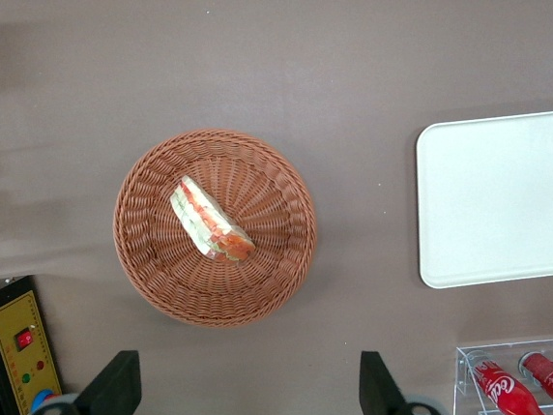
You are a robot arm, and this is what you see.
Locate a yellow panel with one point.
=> <26, 353>
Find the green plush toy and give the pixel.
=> I'd need a view that shows the green plush toy, and this one doesn't.
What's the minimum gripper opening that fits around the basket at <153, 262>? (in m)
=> For the basket at <153, 262>, the width is 0.293 metres.
